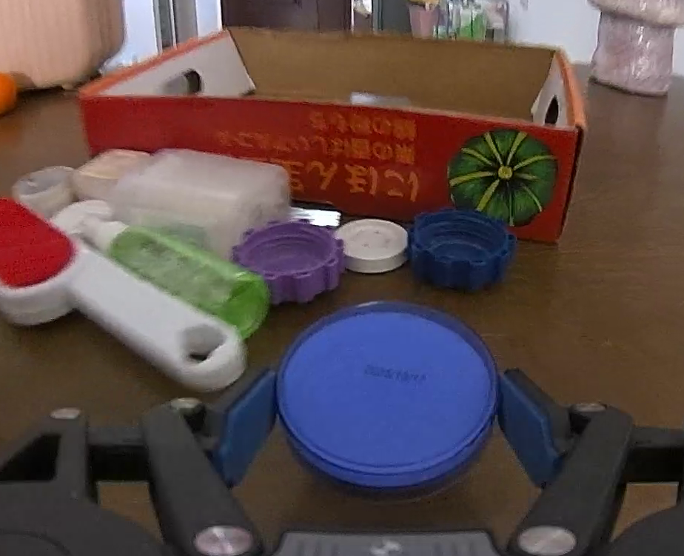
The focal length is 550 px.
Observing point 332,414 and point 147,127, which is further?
point 147,127

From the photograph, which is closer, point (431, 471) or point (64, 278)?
point (431, 471)

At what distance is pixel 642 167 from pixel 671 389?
25.4 cm

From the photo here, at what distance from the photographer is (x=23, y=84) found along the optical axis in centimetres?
62.0

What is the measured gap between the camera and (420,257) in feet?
0.876

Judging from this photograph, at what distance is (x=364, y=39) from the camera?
1.574 feet

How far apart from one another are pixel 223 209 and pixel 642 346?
8.36 inches

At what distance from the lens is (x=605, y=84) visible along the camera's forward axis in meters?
0.596

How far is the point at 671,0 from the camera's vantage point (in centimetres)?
49.5

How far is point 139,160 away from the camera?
1.097 feet

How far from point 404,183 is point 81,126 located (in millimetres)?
381

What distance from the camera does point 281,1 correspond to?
4.466m

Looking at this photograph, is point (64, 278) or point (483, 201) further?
point (483, 201)

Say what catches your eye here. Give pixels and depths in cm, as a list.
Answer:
- open red cardboard box (312,152): 31.1 cm
- smooth blue disc lid (383,386): 13.7 cm

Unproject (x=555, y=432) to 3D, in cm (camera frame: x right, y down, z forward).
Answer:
(4.0, 3.0, 9.5)

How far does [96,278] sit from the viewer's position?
0.244 meters

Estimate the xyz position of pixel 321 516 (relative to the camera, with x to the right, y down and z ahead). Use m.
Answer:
(-0.008, 0.079, 0.171)

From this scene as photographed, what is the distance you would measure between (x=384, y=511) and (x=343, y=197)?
19.6 cm
